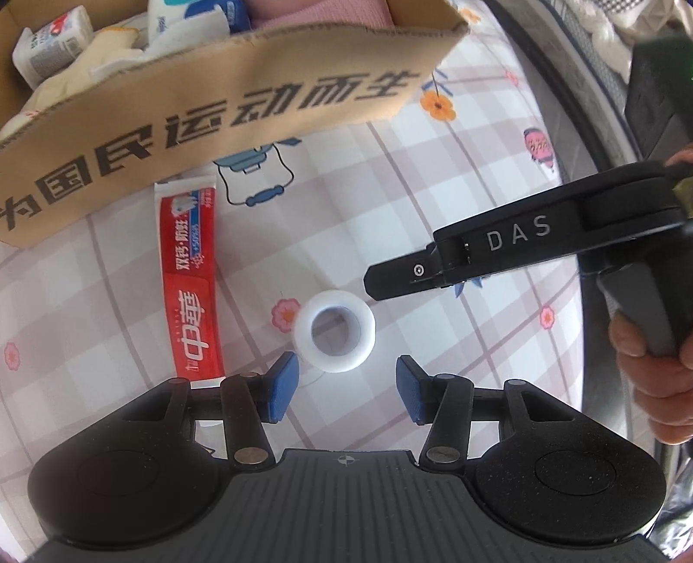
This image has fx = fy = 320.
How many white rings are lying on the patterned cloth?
There is one white ring on the cloth.
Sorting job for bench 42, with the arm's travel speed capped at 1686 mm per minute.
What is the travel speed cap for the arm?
1686 mm per minute
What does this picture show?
A black gripper is over a patterned cloth with a white ring, a red tube and an open cardboard box on it.
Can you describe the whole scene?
A light checked cloth with small flowers and cartoon figures covers the surface, and a red tube and a white ring lie on it. An open cardboard box with dark Chinese writing on its side sits at the top left and holds several items. A hand holds a black device marked DAS at the right, and black gripper jaws show along the bottom.
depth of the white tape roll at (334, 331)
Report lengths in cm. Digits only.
20.5
